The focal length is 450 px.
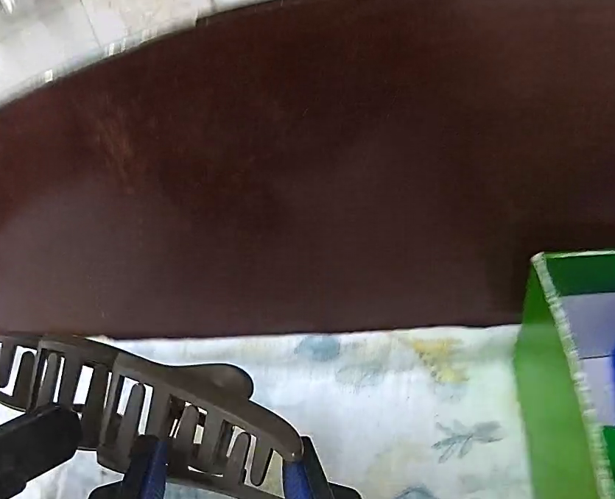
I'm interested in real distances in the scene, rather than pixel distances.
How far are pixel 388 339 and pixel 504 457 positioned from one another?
7.8 cm

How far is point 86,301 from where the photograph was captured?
0.221m

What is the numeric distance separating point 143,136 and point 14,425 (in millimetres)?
116

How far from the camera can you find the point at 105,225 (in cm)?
19.1

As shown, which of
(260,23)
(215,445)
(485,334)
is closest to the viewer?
(215,445)

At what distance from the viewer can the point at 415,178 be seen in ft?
0.549

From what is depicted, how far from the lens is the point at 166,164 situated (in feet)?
0.564

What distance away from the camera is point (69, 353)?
12.4cm

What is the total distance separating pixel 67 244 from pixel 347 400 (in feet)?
0.514

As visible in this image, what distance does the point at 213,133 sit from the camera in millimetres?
163

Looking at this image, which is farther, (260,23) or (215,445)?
(260,23)

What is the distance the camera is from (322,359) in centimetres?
21.6

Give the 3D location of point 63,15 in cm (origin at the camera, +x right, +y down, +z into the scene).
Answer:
(-36.3, -40.1, 58.9)

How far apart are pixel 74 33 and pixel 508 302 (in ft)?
2.382

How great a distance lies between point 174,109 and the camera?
158 mm

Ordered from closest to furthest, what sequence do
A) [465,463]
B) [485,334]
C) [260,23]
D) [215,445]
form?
[215,445], [260,23], [465,463], [485,334]

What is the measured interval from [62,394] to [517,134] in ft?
0.594

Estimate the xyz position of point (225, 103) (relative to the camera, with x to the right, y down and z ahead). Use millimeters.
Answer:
(-27, -53, 155)

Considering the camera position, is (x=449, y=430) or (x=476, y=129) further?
(x=449, y=430)

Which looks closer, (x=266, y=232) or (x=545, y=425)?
(x=545, y=425)

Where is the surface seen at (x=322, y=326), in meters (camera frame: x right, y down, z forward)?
(0.008, 0.037, 0.216)

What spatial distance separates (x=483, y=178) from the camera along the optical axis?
0.538 feet

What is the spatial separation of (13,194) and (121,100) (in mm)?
80
